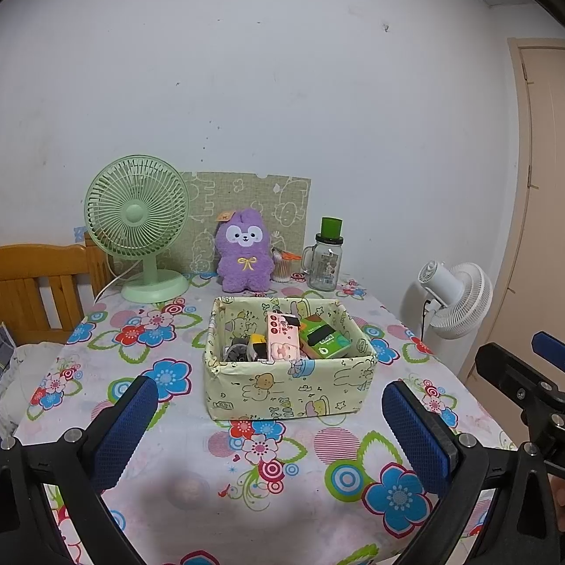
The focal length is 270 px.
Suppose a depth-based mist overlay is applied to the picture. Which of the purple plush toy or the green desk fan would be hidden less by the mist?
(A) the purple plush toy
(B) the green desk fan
B
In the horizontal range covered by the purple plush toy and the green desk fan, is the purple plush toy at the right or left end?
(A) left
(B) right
B
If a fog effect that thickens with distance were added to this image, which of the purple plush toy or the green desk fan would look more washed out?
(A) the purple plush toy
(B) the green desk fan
A
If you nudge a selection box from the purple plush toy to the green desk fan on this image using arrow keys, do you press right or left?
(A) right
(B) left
B
